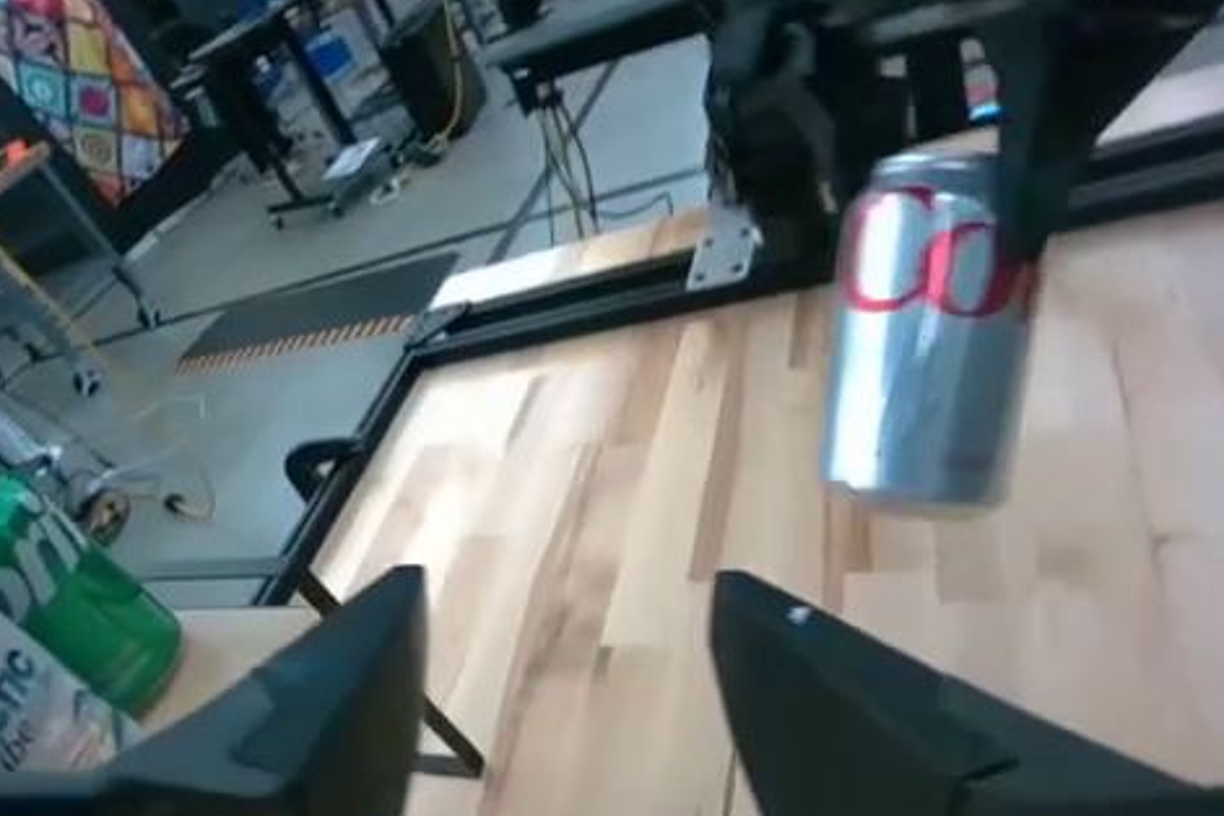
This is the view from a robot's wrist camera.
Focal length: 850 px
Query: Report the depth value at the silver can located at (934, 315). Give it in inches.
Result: about 10.8 inches
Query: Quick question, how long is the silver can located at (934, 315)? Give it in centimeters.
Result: about 11.6 centimeters
